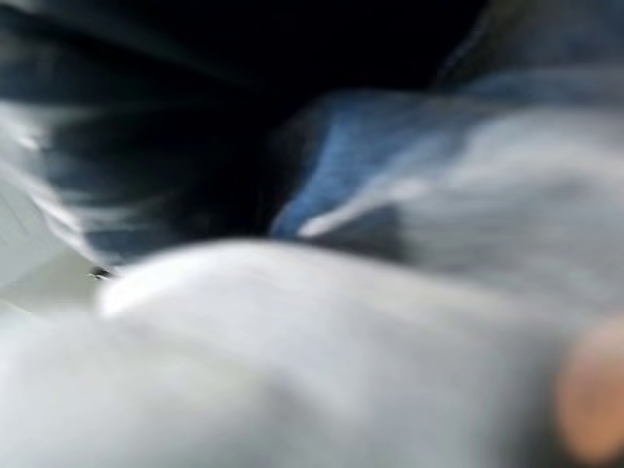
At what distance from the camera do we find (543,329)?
0.070 meters

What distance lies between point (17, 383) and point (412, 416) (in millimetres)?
112

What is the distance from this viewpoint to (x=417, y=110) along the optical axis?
0.181 ft

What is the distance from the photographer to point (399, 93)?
0.201 feet

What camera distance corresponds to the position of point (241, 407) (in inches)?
2.15

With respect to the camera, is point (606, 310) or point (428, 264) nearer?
point (428, 264)

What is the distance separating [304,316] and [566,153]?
6.1 cm

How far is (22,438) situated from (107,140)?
7.9cm

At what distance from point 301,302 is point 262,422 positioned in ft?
0.070

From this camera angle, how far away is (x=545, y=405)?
4.6 cm

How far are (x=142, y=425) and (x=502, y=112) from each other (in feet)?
0.278

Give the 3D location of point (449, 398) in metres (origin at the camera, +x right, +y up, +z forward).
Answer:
(0.029, -0.028, 0.058)

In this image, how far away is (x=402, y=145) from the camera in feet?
0.176

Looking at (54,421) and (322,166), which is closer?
(322,166)

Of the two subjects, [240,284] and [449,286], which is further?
[240,284]

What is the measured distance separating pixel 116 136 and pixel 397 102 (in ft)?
0.185

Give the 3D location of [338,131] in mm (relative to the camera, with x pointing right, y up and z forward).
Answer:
(8, 23, 60)

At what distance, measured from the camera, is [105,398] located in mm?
75

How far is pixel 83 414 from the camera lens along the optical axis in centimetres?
8.0

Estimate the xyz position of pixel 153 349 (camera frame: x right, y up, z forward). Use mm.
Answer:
(-27, -19, 57)

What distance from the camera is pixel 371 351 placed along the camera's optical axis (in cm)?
8.9
